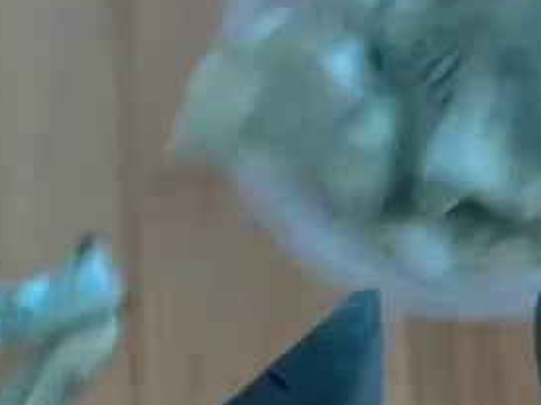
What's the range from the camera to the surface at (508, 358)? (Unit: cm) 19.8 cm.
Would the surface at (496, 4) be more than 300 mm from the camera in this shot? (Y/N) N.
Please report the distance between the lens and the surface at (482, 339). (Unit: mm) 201 mm.
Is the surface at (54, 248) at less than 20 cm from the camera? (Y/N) N.
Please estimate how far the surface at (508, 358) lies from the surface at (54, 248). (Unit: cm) 15.8 cm.
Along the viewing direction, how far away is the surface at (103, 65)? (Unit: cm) 24.3 cm.
